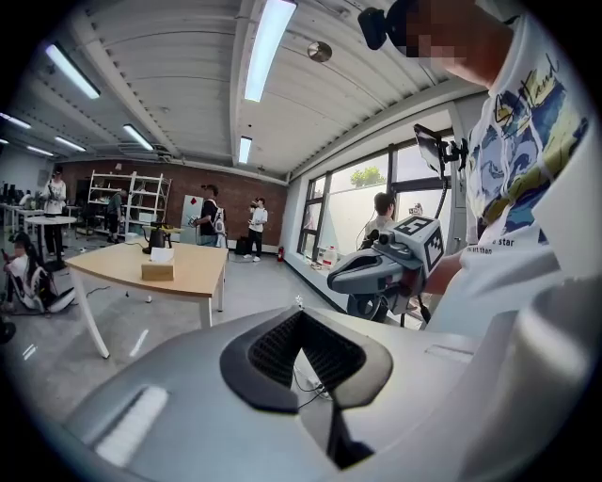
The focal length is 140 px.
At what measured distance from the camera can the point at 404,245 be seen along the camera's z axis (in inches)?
6.98

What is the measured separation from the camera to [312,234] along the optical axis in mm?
3729

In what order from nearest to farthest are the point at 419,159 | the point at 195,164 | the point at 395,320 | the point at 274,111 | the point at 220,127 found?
the point at 395,320, the point at 419,159, the point at 274,111, the point at 220,127, the point at 195,164

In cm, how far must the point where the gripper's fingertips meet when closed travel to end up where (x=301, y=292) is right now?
254.8

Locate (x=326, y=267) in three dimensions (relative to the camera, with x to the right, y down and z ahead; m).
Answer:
(0.493, 0.539, 2.633)

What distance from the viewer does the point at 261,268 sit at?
332.5cm

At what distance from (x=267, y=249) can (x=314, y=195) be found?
244.4 cm

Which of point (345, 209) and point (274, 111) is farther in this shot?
point (345, 209)

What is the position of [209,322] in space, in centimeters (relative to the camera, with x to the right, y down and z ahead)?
(-46.2, 42.0, 58.4)

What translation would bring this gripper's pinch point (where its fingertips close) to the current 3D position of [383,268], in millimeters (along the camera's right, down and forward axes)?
(99, -15, 57)

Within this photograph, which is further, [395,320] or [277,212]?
[277,212]

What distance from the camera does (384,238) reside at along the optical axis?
211 mm

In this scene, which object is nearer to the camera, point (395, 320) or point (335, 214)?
point (395, 320)

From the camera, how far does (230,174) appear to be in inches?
159.19

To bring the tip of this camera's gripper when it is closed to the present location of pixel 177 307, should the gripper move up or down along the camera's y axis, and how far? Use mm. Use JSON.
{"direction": "down", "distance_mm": 752}

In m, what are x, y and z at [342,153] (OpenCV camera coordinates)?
(0.774, -1.580, 2.332)

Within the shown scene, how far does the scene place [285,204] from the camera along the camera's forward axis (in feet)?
15.918

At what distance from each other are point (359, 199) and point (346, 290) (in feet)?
8.262

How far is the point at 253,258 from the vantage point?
392.0 centimetres

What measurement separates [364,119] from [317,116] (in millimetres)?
725

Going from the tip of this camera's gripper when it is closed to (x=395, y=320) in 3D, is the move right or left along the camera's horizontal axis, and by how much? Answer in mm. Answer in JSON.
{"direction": "right", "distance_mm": 952}

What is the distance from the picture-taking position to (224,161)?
3.815 meters

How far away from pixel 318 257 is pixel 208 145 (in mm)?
3999

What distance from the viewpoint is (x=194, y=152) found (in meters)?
3.219

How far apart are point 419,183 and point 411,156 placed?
18.00 inches

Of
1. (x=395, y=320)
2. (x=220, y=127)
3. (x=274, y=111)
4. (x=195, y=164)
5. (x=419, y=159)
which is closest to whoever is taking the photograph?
(x=395, y=320)

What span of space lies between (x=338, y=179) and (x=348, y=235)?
4.423 feet
